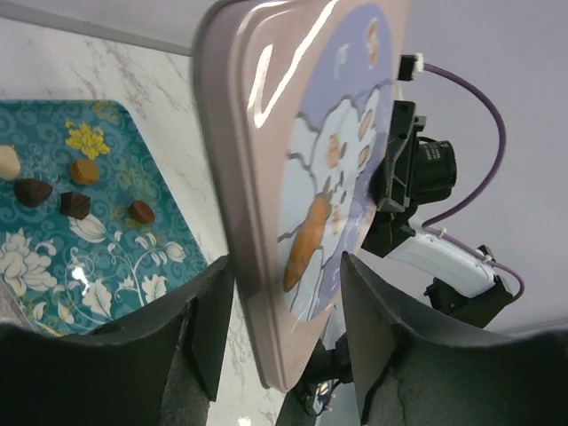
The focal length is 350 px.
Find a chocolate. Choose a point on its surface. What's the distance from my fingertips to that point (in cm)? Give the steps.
Where the fingertips would meet: at (285, 258), depth ≈ 14.9 cm
Chocolate: at (30, 191), depth ≈ 34.7 cm
Forward = object depth - fingertip depth = 34.7 - 14.9 = 19.8 cm
Right of the fingertips ≈ -25.9 cm
Down from the fingertips ≈ -4.2 cm
Total distance = √(forward² + right² + down²) = √(19.8² + (-25.9)² + (-4.2)²) = 32.9 cm
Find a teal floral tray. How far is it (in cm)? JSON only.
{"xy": [75, 274], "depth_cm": 37.5}
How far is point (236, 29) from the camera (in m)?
0.085
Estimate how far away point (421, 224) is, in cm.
47.0
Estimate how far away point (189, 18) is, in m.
0.697
